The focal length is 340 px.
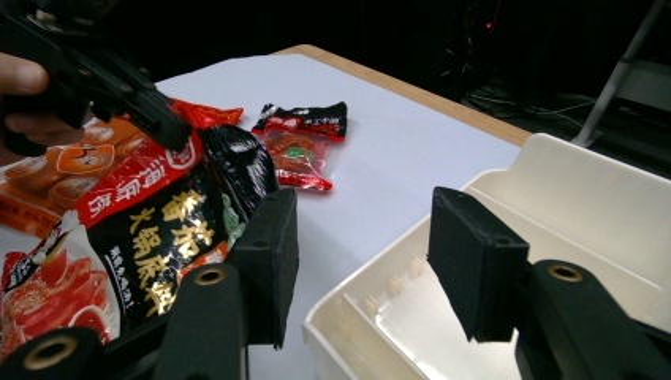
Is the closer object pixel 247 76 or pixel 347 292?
pixel 347 292

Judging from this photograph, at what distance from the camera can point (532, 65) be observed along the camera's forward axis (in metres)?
1.499

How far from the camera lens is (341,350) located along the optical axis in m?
0.212

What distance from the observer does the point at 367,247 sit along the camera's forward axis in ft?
0.984

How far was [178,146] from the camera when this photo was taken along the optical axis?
0.750 ft

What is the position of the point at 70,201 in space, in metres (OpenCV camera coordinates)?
(-0.247, 0.010, 0.318)

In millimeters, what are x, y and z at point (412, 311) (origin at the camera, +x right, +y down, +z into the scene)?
(57, 88, 252)

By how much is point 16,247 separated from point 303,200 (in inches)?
10.18

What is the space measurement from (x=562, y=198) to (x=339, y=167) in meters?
0.212

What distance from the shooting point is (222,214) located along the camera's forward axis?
22.6 cm

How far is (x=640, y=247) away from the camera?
0.769ft

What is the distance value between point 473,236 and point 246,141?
0.170 m

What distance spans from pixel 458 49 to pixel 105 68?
1812mm

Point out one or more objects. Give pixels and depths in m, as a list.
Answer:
- pouch (149,238): 0.228 m
- box (556,208): 0.269 m

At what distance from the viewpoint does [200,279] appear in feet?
0.219

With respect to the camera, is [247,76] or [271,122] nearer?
[271,122]

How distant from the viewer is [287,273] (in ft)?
0.268

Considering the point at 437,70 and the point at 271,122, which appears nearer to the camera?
the point at 271,122
